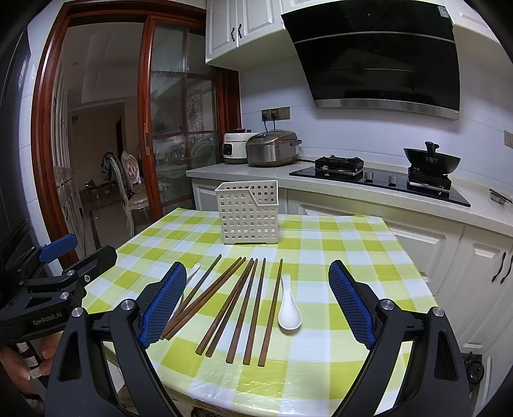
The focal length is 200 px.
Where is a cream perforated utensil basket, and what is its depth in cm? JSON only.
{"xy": [248, 213], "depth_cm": 47.2}
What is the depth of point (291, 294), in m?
0.310
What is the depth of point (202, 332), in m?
0.255
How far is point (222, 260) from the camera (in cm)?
44.5
